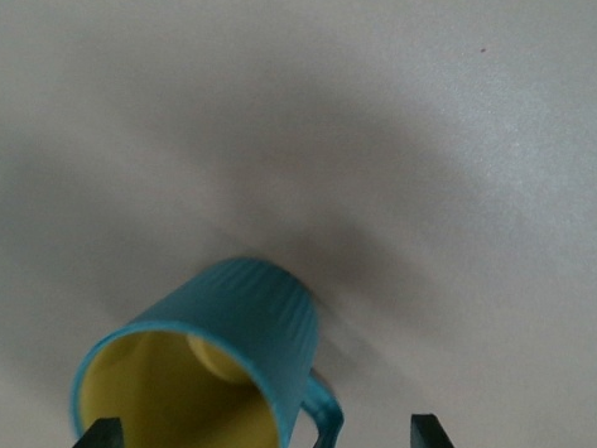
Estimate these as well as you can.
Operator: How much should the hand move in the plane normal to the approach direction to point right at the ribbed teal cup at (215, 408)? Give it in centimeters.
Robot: left 3.1 cm and down 3.1 cm
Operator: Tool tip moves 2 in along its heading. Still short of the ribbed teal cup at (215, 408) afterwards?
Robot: yes
